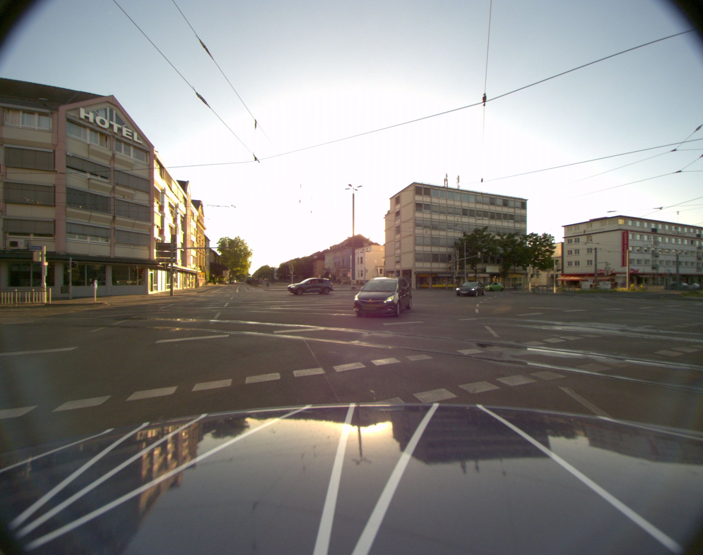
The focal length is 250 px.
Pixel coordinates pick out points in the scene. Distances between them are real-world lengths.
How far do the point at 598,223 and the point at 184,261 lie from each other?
87.5m

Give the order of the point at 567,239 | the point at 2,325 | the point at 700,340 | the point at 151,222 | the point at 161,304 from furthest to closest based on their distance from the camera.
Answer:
the point at 567,239 → the point at 151,222 → the point at 161,304 → the point at 2,325 → the point at 700,340

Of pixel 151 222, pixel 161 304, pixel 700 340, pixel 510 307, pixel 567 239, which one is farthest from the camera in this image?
pixel 567 239

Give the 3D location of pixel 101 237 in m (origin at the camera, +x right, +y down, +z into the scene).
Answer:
(-23.88, -4.07, 23.48)

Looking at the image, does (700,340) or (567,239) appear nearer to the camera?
(700,340)

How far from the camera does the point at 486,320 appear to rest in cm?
942

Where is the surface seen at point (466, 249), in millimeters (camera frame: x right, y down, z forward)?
(20626, -5624, 44872)

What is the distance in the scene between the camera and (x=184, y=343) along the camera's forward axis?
6348mm

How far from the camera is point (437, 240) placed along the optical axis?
154 ft

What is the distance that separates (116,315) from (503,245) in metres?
52.4

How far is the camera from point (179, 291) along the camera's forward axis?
34342mm

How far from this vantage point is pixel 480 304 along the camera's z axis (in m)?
15.4

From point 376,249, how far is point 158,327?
209 ft

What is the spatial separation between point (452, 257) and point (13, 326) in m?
45.8

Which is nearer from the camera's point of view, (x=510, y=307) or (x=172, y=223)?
(x=510, y=307)

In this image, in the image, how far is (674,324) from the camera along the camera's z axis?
860cm

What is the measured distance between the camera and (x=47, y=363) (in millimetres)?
4931

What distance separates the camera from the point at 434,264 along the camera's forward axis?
46730 millimetres

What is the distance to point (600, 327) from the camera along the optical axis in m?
8.21

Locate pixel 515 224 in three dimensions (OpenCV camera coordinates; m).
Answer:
(35.11, -12.12, 53.36)

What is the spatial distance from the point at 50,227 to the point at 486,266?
194 feet

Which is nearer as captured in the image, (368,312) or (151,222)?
(368,312)

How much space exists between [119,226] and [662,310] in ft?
139
